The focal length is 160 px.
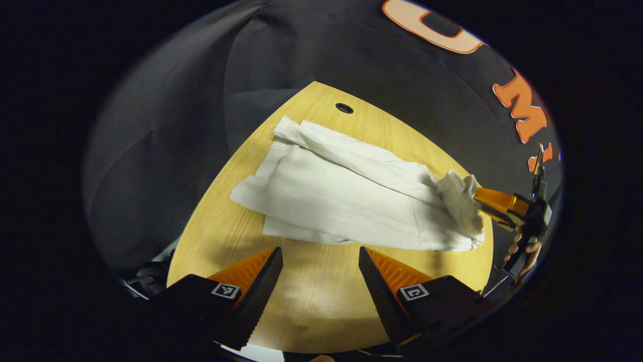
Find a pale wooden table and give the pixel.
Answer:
(321, 306)

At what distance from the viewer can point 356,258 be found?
0.21m

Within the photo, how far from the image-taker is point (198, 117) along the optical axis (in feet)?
1.08

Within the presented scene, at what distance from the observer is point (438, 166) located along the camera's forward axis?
474 mm

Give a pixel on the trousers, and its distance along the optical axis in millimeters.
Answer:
(331, 201), 240 millimeters

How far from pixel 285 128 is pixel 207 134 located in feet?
1.18

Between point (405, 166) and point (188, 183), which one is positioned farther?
point (188, 183)

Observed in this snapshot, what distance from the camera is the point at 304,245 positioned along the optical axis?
0.633ft

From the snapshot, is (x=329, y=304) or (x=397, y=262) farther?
(x=329, y=304)

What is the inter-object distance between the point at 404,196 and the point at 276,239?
0.860 ft

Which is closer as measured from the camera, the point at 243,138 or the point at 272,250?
the point at 272,250

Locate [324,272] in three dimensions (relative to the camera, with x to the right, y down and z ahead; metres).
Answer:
(0.004, 0.131, 0.181)

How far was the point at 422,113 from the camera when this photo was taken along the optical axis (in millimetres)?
463

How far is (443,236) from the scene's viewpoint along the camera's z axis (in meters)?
0.28

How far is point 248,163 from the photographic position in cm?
22.7

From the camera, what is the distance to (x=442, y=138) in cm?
52.4

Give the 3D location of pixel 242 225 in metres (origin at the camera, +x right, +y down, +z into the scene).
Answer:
(-0.099, 0.059, 0.178)

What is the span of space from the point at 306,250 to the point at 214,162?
0.56 metres

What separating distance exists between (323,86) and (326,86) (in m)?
0.02

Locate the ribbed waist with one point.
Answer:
(459, 193)
